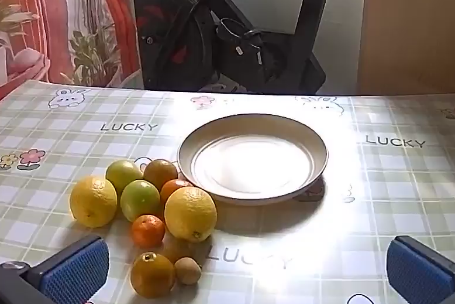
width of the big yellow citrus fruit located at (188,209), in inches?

Around 2.1 in across.

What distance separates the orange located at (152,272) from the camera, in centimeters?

38.0 cm, roughly.

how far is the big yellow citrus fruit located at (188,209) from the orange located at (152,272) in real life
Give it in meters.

approx 0.077 m

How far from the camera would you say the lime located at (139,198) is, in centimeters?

Maybe 46.3 cm.

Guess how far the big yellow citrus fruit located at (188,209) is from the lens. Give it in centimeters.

Looks like 43.0 cm.

